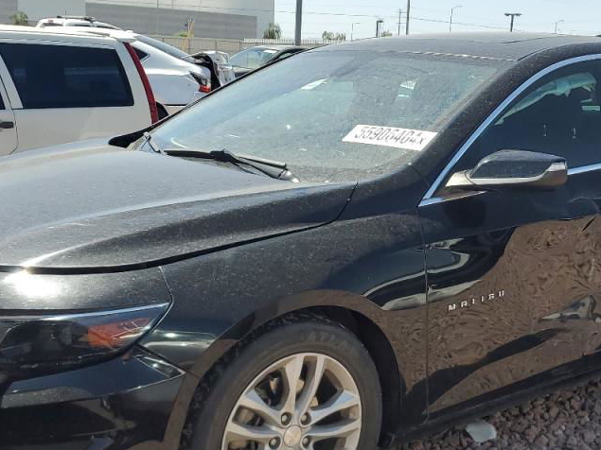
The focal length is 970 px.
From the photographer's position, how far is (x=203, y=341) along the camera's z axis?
2757mm

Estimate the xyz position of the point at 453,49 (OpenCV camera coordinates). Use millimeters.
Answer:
(639, -728, 4065)

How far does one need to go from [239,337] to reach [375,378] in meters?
0.57

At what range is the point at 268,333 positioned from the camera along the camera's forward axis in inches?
114

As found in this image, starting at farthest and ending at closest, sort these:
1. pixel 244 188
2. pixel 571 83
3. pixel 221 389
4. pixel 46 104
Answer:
pixel 46 104 > pixel 571 83 > pixel 244 188 > pixel 221 389

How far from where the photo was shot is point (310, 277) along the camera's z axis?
2988 mm

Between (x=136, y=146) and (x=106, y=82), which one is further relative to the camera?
(x=106, y=82)

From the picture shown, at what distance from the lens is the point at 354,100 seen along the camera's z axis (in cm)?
389

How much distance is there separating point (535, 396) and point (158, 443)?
66.1 inches

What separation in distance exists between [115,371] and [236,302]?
0.40 m

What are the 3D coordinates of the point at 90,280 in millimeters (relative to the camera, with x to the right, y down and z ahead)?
(-590, 157, 2753)

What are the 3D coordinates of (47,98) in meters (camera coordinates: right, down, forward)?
(-1.84, -0.92, 7.26)

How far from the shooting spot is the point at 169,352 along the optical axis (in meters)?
2.72

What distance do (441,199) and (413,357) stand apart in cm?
56

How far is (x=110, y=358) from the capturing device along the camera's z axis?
8.78ft

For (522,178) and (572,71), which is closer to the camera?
(522,178)

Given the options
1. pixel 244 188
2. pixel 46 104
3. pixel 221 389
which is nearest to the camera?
pixel 221 389

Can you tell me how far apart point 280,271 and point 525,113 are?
1328 millimetres

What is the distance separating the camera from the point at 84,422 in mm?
2635

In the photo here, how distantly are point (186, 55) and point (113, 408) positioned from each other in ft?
55.6

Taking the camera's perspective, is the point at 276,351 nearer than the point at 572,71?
Yes

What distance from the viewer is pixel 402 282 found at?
320 cm

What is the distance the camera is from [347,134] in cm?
369
